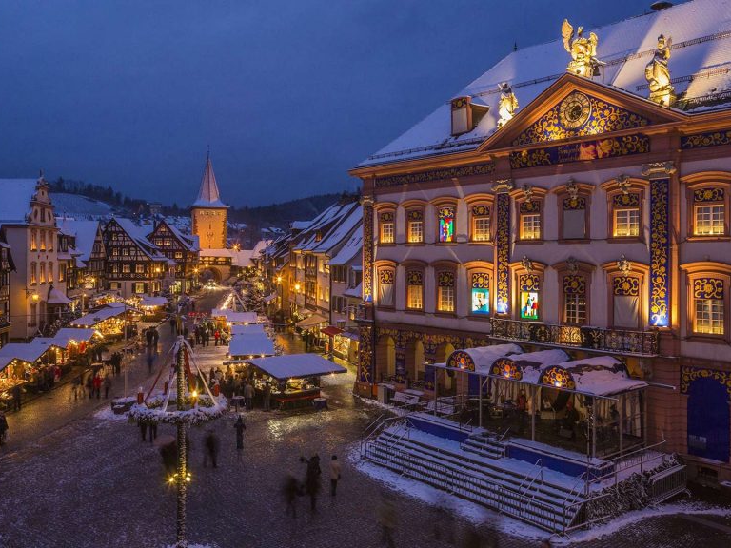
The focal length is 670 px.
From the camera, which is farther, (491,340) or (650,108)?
(491,340)

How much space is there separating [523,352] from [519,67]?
15.7m

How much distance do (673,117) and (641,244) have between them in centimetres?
471

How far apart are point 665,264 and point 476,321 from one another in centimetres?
944

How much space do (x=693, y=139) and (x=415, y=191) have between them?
45.0 feet

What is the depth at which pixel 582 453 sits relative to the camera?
22525 mm

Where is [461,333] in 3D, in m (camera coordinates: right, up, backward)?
(4.59, -2.86, -32.16)

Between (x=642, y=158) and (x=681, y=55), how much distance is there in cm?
549

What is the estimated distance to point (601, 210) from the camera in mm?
26520

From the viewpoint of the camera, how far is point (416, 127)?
36689 mm

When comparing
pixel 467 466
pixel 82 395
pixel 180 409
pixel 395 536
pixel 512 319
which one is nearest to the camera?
pixel 180 409

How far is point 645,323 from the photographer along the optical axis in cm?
2511

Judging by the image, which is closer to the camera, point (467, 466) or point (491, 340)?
point (467, 466)

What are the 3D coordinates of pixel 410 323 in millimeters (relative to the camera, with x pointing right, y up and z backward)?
(2343, -2596, -34710)

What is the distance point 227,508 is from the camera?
2039 cm

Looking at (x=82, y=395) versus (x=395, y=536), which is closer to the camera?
(x=395, y=536)

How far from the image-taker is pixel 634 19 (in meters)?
31.3

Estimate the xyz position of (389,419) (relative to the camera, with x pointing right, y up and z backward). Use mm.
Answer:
(1028, -6173, -28401)

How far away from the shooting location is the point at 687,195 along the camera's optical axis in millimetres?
24301

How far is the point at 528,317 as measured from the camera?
29.1 metres

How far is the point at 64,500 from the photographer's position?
20.8m

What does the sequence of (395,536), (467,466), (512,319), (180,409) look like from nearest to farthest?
(180,409)
(395,536)
(467,466)
(512,319)

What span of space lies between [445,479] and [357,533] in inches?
207
